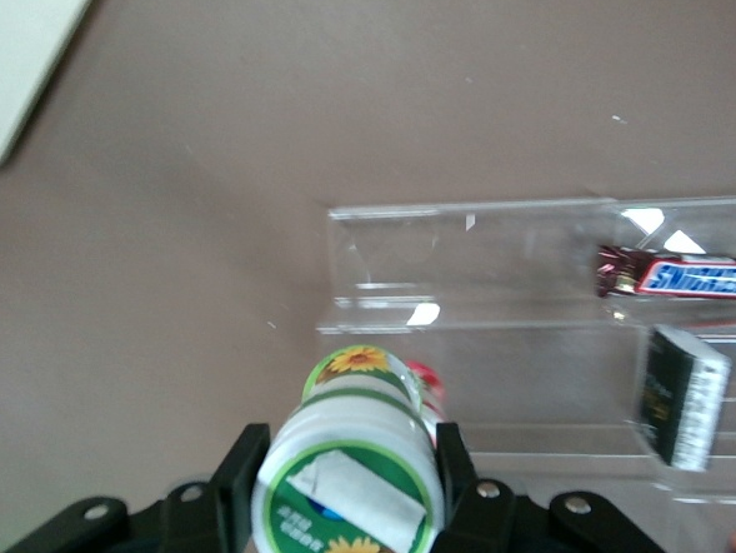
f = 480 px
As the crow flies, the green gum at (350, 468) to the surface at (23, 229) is 0.488m.
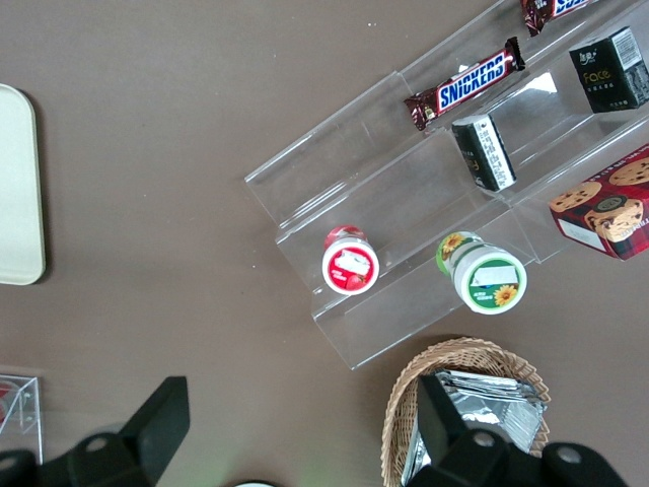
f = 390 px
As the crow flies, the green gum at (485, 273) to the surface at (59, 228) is 0.548m.
